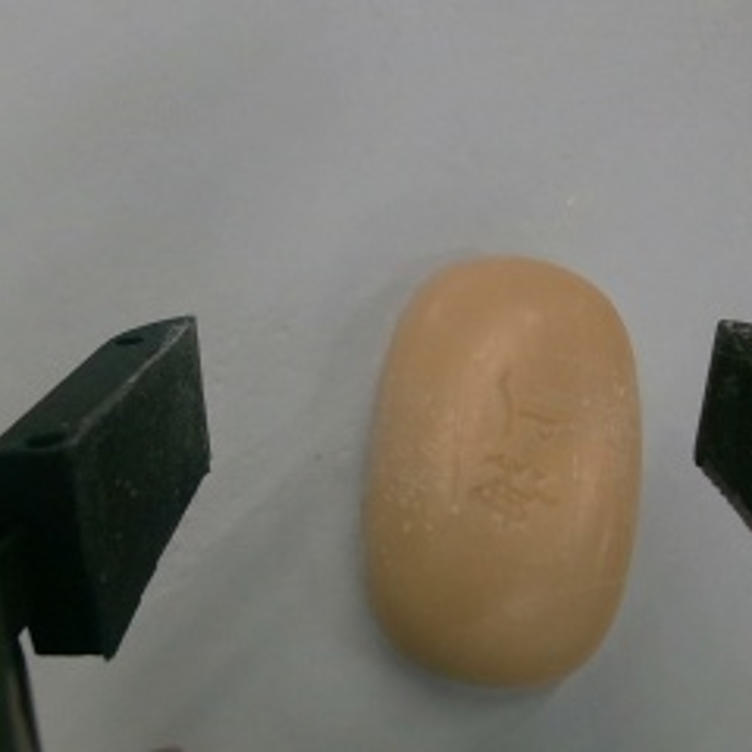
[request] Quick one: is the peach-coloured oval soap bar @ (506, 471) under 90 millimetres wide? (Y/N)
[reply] Y
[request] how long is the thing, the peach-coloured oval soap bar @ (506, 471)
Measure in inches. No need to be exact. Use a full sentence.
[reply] Measured along its longest side, the peach-coloured oval soap bar @ (506, 471) is about 4 inches.
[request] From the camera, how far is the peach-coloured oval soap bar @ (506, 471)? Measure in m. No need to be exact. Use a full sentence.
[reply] The peach-coloured oval soap bar @ (506, 471) has a depth from the camera of 0.14 metres.
